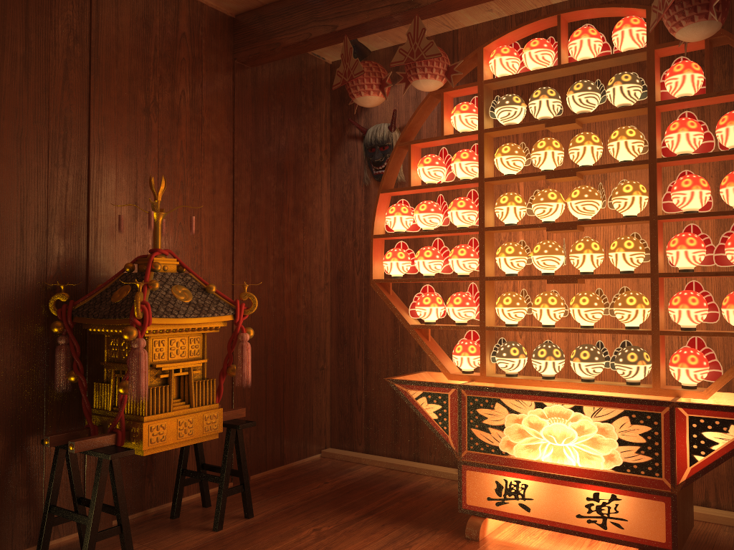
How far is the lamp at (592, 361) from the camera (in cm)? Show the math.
Edges: (575, 372), (606, 348)
Real size ≈ 16.3 cm
Size in the image = √((606 − 575)² + (372 − 348)²) = 39 px
Focal length ≈ 630 px
Distance from the camera = focal length × real size / size in the image = 630 × 16.3 / 39 = 263.3 cm
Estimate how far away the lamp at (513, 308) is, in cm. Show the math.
Edges: (495, 308), (531, 308)
Real size ≈ 16.1 cm
Size in the image = 531 − 495 = 36 px
Distance from the camera = focal length × real size / size in the image = 630 × 16.1 / 36 = 281.8 cm
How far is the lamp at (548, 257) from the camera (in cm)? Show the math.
Edges: (548, 239), (548, 274)
Real size ≈ 14.9 cm
Size in the image = 274 − 239 = 35 px
Distance from the camera = focal length × real size / size in the image = 630 × 14.9 / 35 = 268.2 cm
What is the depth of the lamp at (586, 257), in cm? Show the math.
Edges: (586, 236), (586, 273)
Real size ≈ 15.4 cm
Size in the image = 273 − 236 = 37 px
Distance from the camera = focal length × real size / size in the image = 630 × 15.4 / 37 = 262.2 cm
